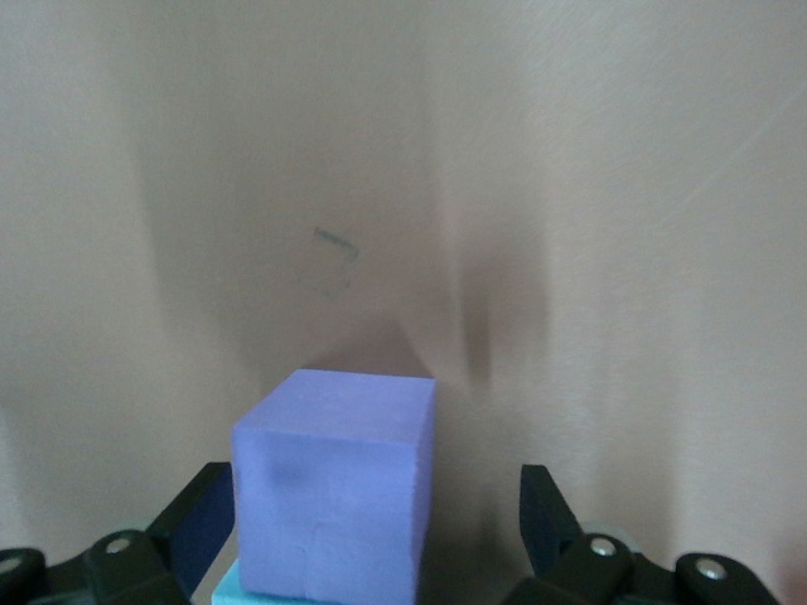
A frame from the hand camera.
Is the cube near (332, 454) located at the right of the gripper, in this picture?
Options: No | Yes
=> No
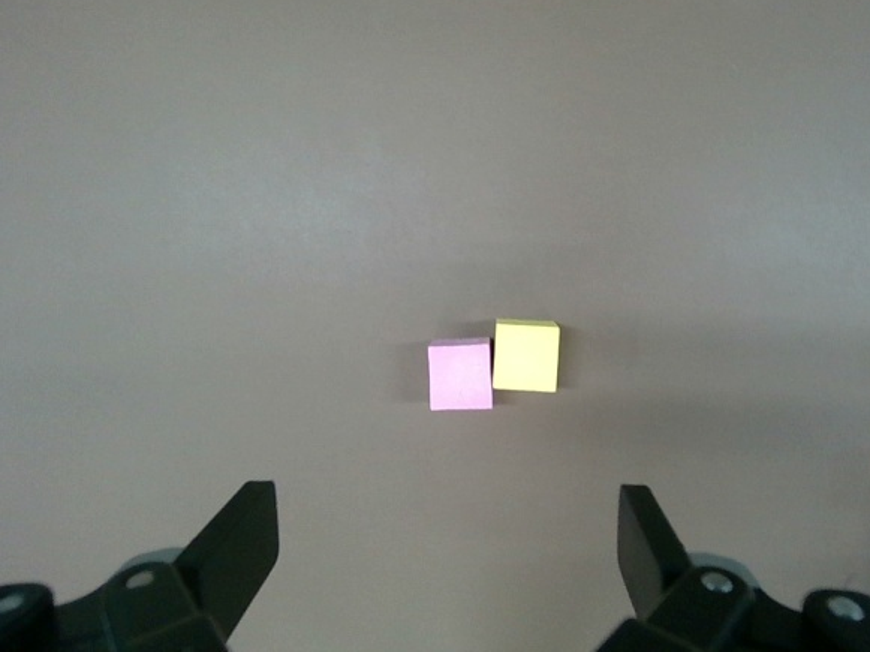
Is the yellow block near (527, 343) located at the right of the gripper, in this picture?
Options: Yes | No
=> Yes
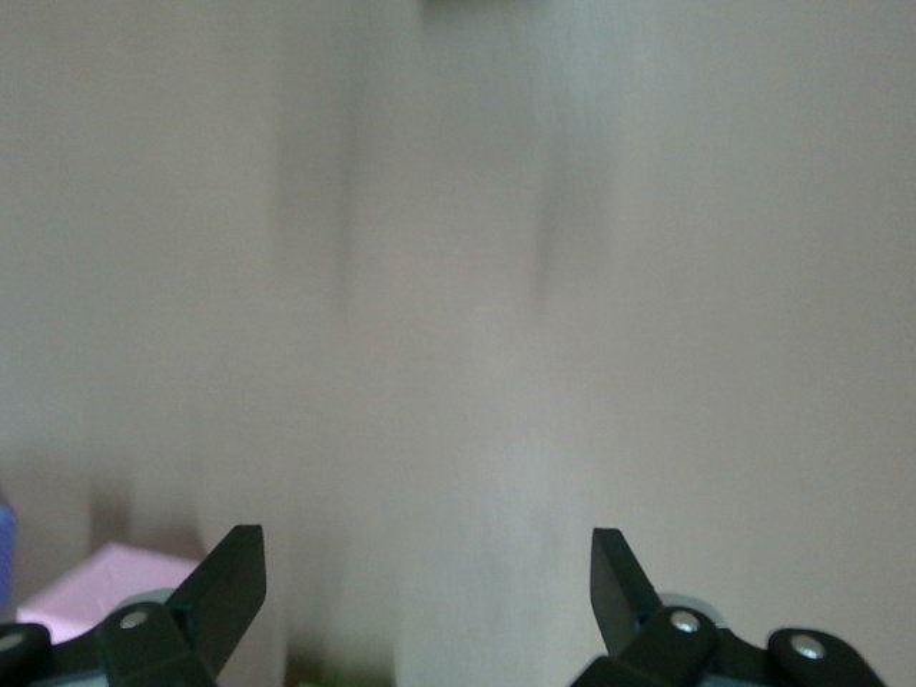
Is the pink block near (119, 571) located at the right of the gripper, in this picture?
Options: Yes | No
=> No
